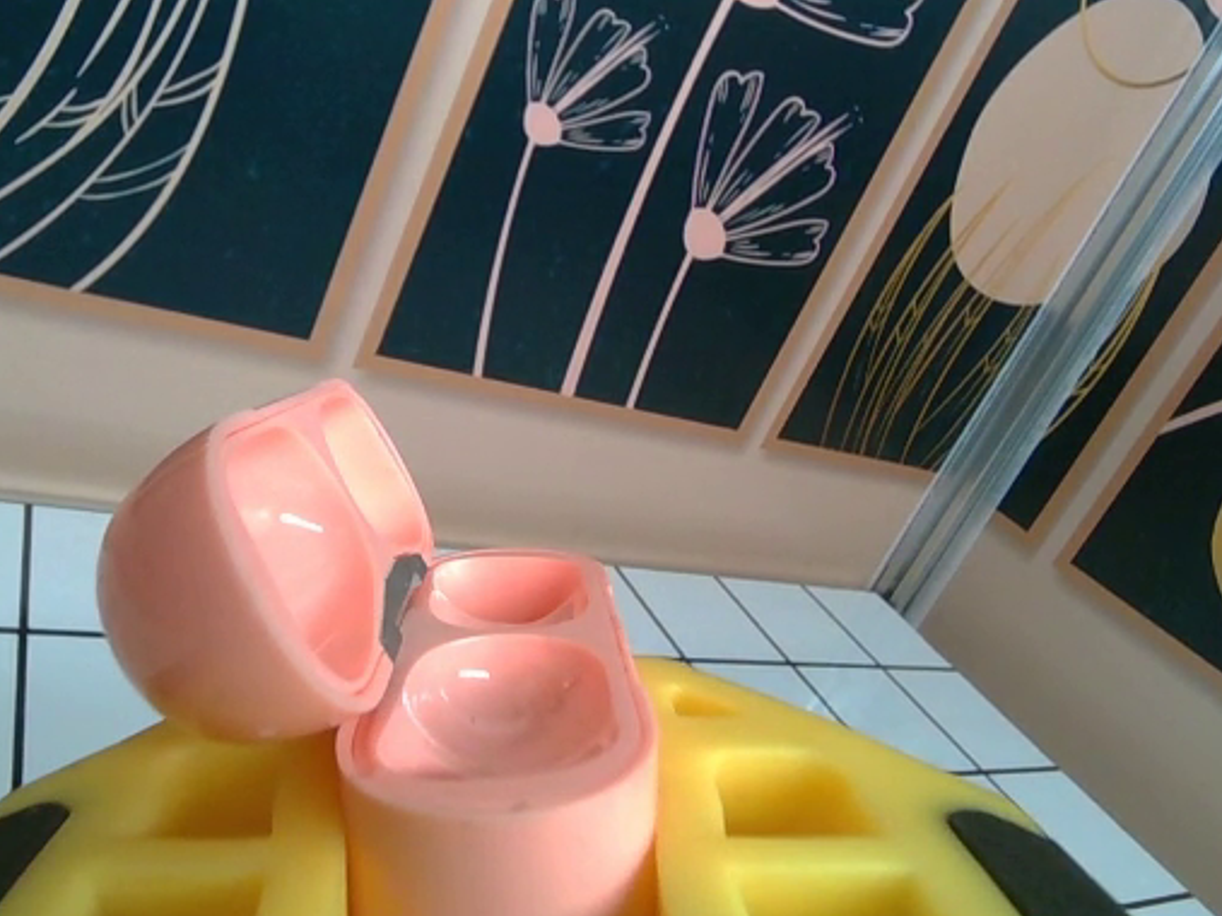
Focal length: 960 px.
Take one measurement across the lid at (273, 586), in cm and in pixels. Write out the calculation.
Physical size ~ 2.1 cm
Edges: (197, 435), (341, 722)
Size in pixels = sqrt((341 - 197)**2 + (722 - 435)**2) = 321 px
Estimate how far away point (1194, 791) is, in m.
0.680
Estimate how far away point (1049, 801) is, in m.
0.642
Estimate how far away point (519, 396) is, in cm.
64.4
